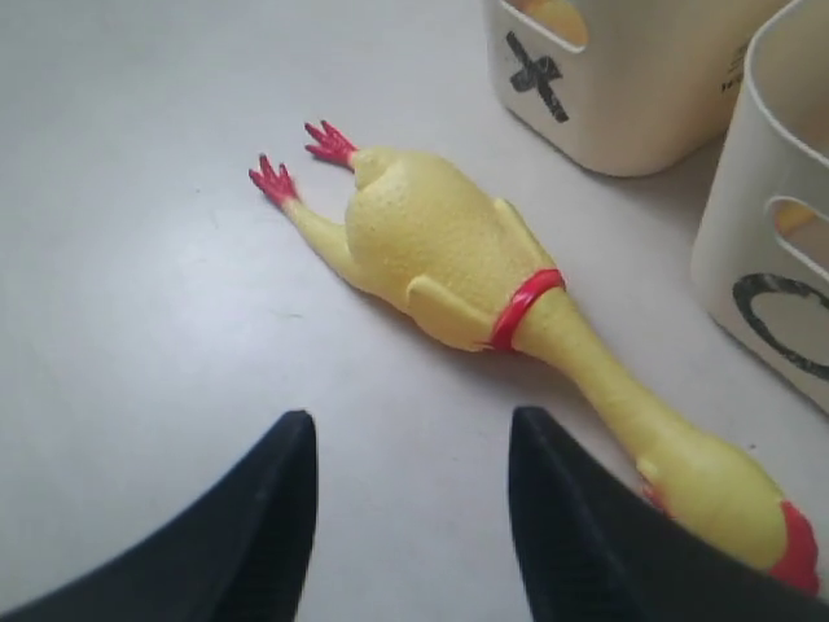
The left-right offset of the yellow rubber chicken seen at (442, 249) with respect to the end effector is 1.8 cm to the right.
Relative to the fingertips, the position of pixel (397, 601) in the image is lower.
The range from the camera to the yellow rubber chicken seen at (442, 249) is 32.1 cm.
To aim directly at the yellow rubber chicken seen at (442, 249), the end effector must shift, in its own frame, down.
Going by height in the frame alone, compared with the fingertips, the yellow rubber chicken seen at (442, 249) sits higher.
